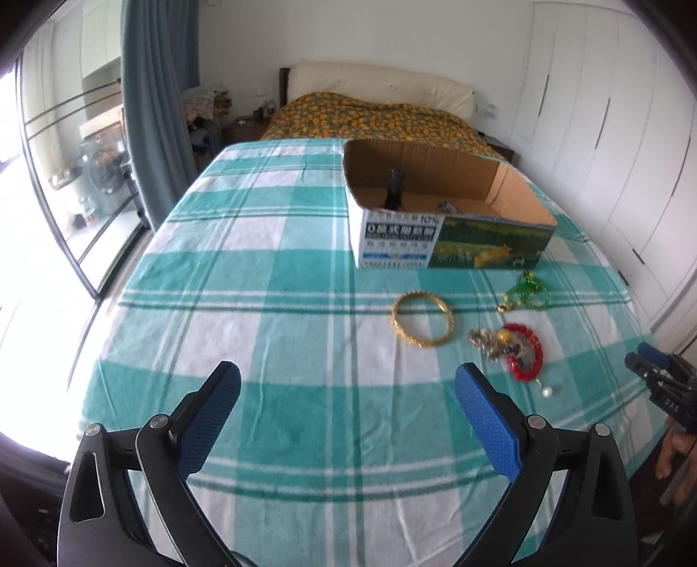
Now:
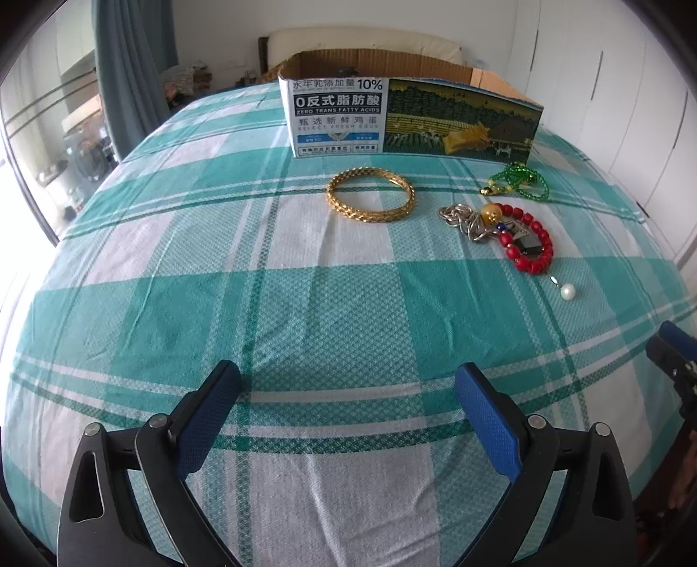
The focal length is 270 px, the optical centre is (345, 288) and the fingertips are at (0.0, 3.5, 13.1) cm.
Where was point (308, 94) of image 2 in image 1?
[379, 223]
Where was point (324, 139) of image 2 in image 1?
[384, 257]
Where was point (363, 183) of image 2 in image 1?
[415, 306]
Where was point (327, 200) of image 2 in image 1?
[392, 324]
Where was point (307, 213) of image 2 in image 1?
[379, 336]
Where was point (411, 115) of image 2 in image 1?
[454, 242]
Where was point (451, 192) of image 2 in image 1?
[477, 312]
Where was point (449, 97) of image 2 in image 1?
[487, 228]
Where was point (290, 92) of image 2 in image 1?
[364, 219]
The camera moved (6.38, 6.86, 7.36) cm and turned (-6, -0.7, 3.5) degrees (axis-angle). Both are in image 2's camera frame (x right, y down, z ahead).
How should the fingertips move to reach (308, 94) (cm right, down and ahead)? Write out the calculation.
Match in image 1: (379, 223)
Lens distortion: too large to triangulate
Estimated depth ≈ 18.3 cm
Right of the camera ≈ -3.1 cm
Down from the camera ≈ -16.4 cm
Offset = (right, down, depth) - fingertips = (-3.1, -16.4, 18.3) - (0.0, 3.5, 13.1) = (-3.1, -19.9, 5.2) cm
Between the fingers? no
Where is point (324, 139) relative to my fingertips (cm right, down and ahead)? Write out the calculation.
Match in image 1: (384, 257)
Lens distortion: too large to triangulate
Estimated depth ≈ 22.2 cm
Right of the camera ≈ -2.0 cm
Down from the camera ≈ -13.8 cm
Offset = (right, down, depth) - fingertips = (-2.0, -13.8, 22.2) - (0.0, 3.5, 13.1) = (-2.0, -17.3, 9.1) cm
Between the fingers? no
